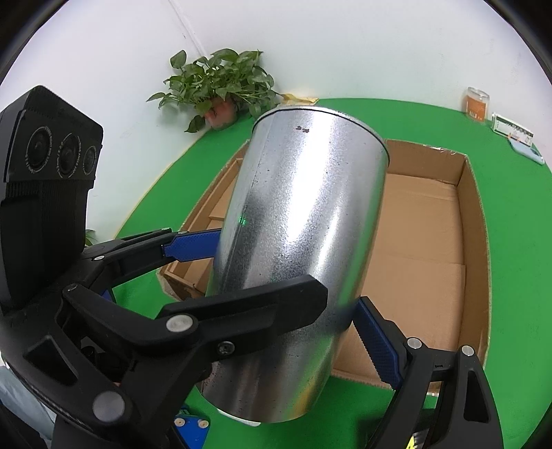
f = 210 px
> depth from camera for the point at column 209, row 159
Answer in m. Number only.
0.599
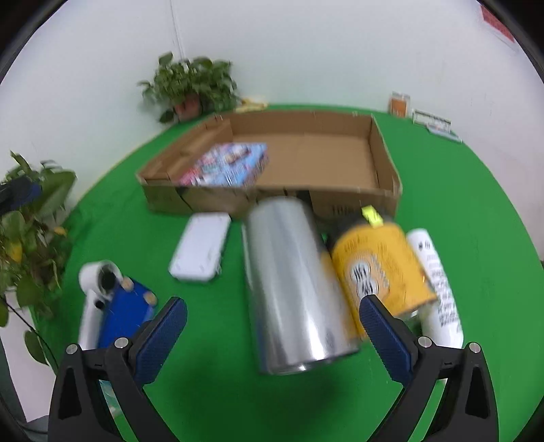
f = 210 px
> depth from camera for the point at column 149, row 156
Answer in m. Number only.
0.621
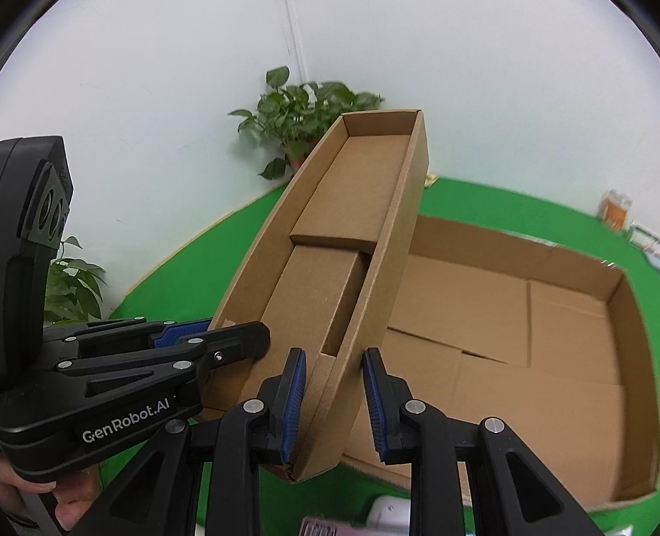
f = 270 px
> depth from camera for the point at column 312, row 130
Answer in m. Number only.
0.616
